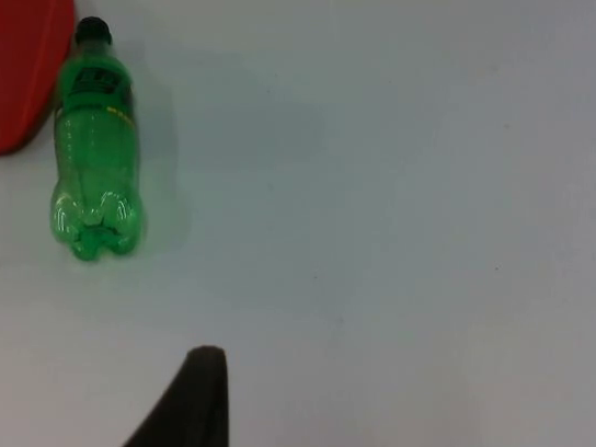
**Question:** Work out how far the bottle is from the camera's viewpoint. Measure in metres. Return JSON.
**Answer:** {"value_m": 0.448}

**Question:** What would you say the width of the bottle is in metres? Return JSON.
**Answer:** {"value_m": 0.058}

